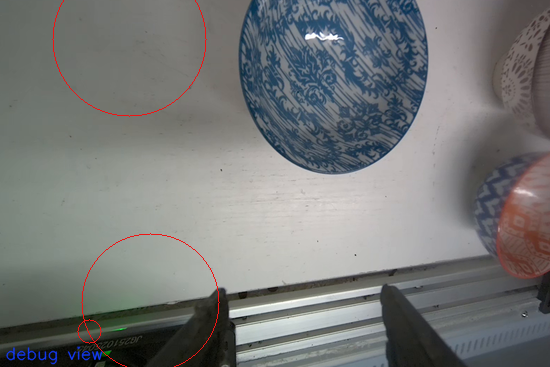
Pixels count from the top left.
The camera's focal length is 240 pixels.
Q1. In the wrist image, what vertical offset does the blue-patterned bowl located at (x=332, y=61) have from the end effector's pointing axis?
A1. Up by 2.8 in

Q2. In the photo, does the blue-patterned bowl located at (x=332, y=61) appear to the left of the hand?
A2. No

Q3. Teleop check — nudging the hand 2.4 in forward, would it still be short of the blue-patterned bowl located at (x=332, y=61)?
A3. Yes

